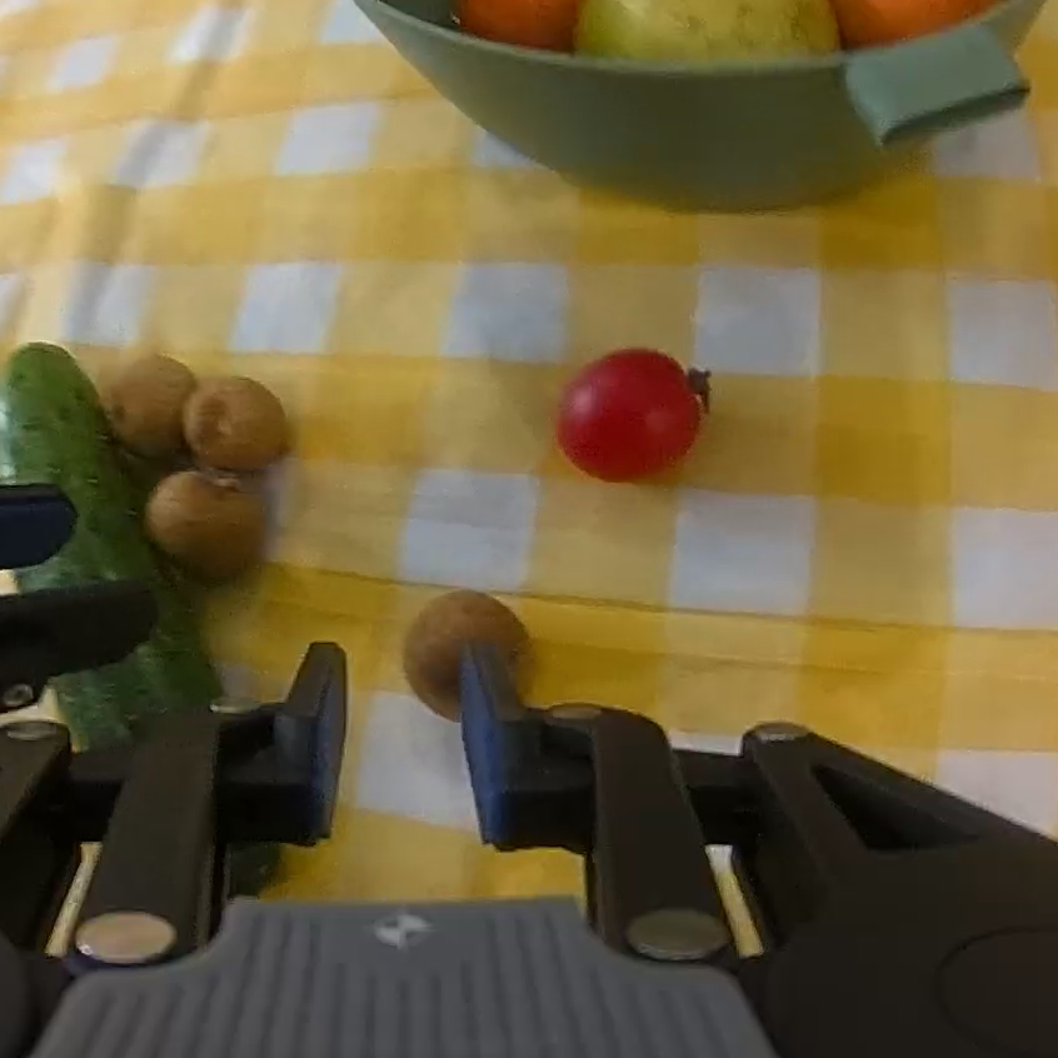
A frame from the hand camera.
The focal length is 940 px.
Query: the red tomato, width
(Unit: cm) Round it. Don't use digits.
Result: Three centimetres
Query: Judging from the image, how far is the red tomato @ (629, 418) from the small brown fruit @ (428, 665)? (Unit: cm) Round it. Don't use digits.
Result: Seven centimetres
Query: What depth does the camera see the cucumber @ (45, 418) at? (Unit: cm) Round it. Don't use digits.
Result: Twenty-three centimetres
